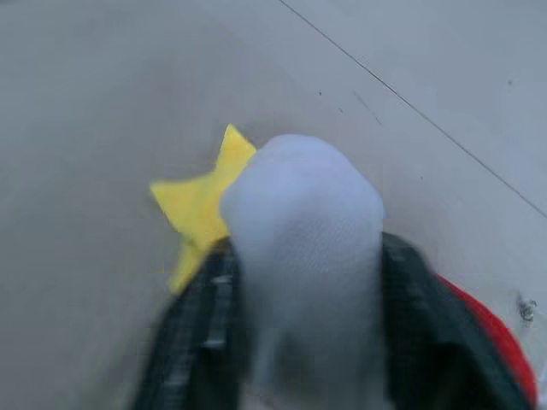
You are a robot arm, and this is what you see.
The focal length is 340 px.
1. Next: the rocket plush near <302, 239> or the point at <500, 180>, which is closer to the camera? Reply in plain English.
The nearer one is the rocket plush near <302, 239>.
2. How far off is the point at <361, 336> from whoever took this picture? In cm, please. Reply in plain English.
I'd estimate 7.3 cm.
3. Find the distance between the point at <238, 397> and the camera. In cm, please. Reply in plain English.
Approximately 6.8 cm.
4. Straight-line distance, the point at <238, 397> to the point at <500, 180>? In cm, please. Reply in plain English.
Best guess: 16.8 cm.
